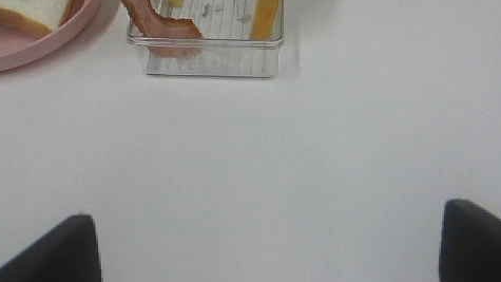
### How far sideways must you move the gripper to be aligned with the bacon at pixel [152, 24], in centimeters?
8.8 centimeters left

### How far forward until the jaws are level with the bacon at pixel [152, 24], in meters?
about 0.353 meters

